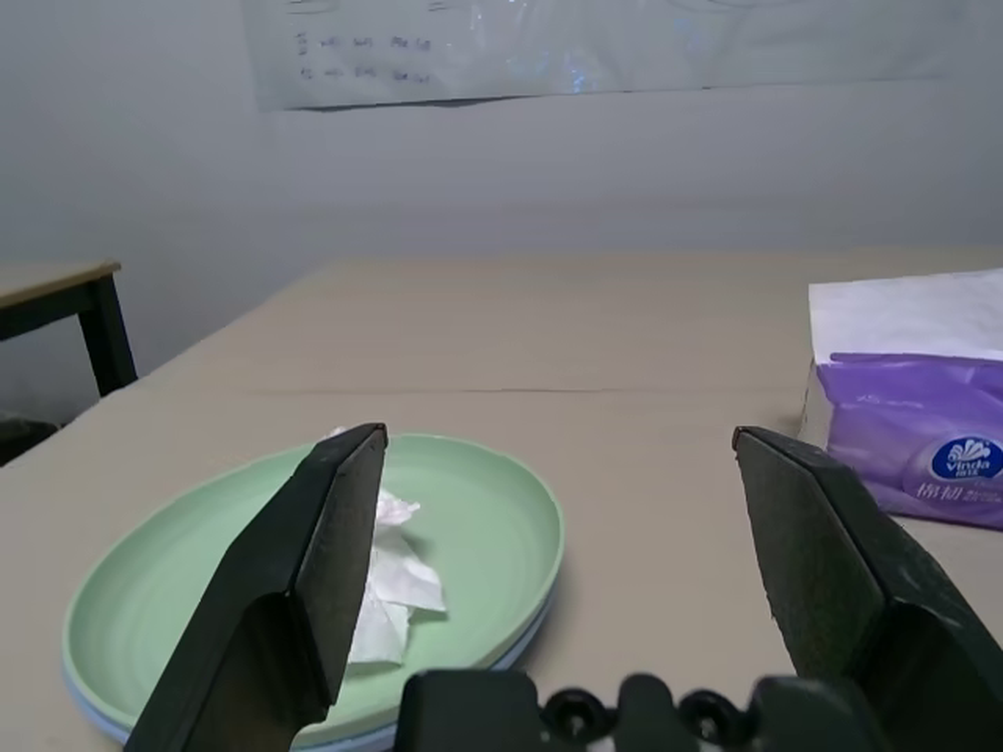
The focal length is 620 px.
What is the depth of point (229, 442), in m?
0.417
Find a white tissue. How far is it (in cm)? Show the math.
Position in the image: (937, 314)
Opposite edges: (905, 278), (907, 353)
Apparent size = sqrt((907 - 905)^2 + (353 - 278)^2) = 75 px
Actual size ≈ 4.1 cm
Distance from the camera = focal length * actual size / apparent size = 620 * 4.1 / 75 = 33.9 cm
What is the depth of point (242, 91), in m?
1.330
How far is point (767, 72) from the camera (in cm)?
124.6
